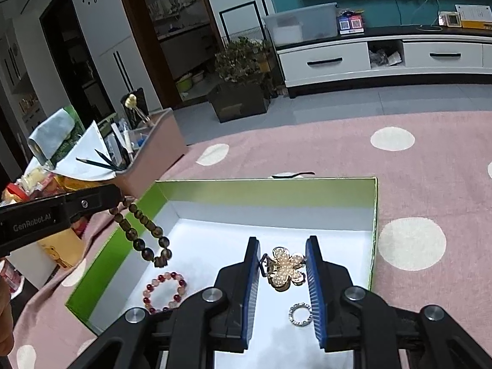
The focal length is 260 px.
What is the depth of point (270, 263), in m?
0.12
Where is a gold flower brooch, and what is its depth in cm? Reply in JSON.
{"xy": [285, 268], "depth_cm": 12.2}
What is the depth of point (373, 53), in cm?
152.9
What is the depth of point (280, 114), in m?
1.67
